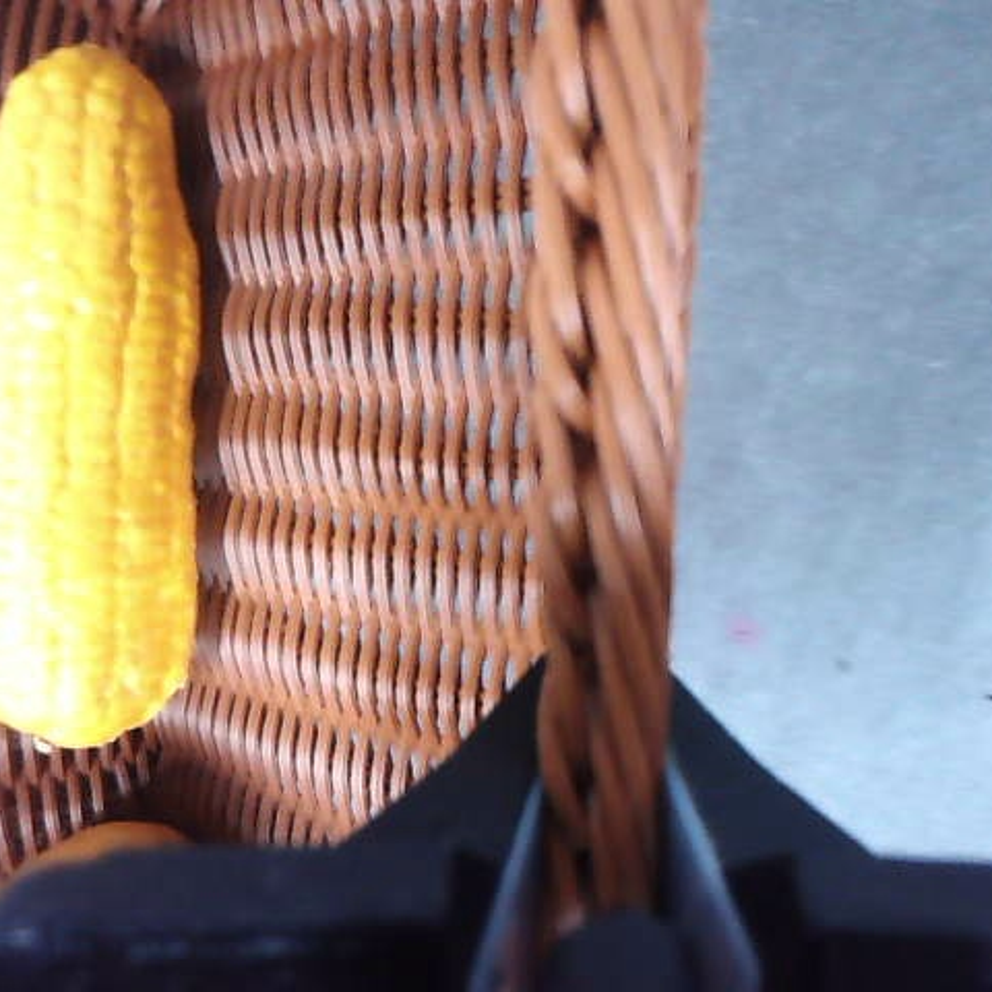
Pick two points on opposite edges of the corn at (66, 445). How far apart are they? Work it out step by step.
Physical span ≈ 14.6 cm
Opposite edges: (64, 745), (70, 48)
Apparent span = √((70 − 64)² + (745 − 48)²) = 697 px
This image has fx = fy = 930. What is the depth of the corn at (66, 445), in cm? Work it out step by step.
Depth = focal length × physical span ÷ apparent span = 930 × 14.6 ÷ 697 = 19.5 cm
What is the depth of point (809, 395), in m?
0.329
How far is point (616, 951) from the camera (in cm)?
7.6
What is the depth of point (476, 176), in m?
0.175
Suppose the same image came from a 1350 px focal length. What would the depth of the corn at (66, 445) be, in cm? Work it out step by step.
Depth = focal length × physical span ÷ apparent span = 1350 × 14.6 ÷ 697 = 28.3 cm
